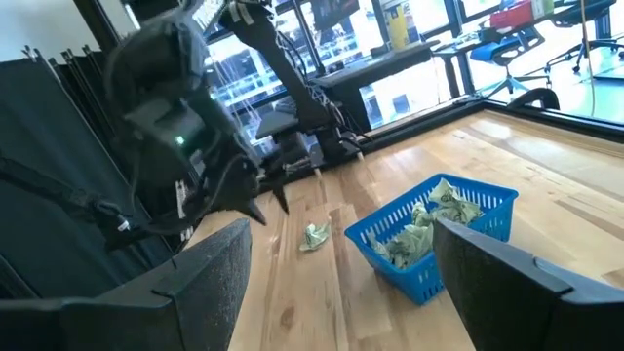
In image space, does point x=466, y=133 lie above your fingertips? Yes
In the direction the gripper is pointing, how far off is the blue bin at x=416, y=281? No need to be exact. 6 inches
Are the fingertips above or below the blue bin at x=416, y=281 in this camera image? Above
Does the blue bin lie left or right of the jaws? Right
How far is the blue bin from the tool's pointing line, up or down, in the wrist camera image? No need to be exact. Down: 5 inches
